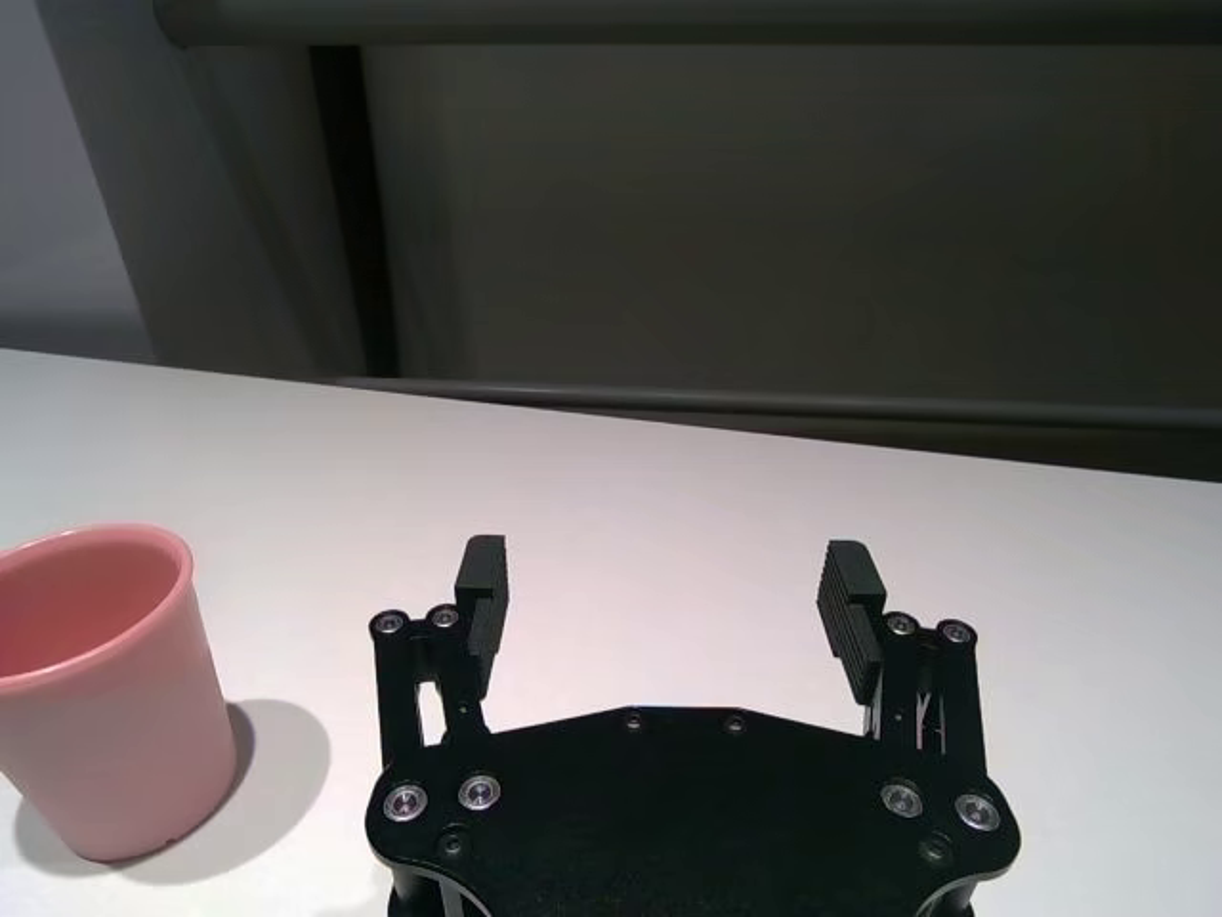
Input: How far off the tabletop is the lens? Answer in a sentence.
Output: The camera is at 0.22 meters.
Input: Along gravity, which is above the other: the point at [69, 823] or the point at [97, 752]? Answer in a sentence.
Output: It's the point at [97, 752].
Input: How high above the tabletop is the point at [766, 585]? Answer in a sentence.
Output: It's 0.00 meters up.
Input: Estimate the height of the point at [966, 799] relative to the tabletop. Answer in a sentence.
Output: It's 0.12 meters up.
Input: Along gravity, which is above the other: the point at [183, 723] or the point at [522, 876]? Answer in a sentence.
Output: The point at [522, 876] is higher.
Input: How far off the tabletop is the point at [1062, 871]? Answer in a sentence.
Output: Its height is 0.00 meters.
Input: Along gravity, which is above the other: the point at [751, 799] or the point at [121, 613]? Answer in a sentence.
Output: It's the point at [751, 799].
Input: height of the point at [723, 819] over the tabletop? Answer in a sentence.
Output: Its height is 0.13 meters.
